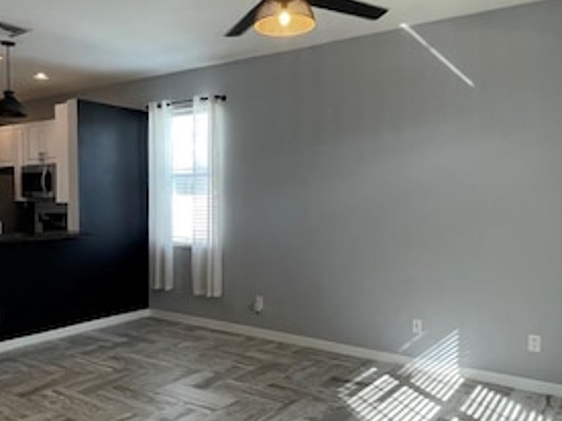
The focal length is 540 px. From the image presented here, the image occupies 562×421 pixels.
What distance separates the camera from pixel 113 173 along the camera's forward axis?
5.73m

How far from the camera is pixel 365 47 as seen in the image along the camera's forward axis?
4.68 meters

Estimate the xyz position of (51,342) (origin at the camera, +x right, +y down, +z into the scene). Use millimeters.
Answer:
(-2217, 1272, 4916)

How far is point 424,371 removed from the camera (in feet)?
14.3

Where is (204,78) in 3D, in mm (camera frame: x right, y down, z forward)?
(-837, -1390, 5624)

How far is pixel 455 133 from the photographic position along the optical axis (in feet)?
14.1

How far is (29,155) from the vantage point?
20.2ft

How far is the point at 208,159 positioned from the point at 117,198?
46.6 inches

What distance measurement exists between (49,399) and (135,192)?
115 inches

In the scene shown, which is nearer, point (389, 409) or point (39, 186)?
point (389, 409)

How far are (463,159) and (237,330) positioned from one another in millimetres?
2717

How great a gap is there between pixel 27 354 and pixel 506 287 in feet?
13.0

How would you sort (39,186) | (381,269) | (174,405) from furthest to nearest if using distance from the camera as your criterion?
(39,186), (381,269), (174,405)

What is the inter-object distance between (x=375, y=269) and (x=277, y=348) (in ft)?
3.84

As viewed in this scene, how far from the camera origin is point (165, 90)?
19.5 feet

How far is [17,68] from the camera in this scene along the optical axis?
5495 mm

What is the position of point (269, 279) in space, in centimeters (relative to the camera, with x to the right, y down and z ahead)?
(-14, 68, 523)

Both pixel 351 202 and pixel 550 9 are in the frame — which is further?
pixel 351 202

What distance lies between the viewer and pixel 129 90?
6.27 m

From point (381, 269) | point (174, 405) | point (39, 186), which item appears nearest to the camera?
point (174, 405)

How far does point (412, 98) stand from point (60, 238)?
351cm

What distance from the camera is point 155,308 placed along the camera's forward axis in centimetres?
611

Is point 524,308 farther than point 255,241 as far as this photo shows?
No
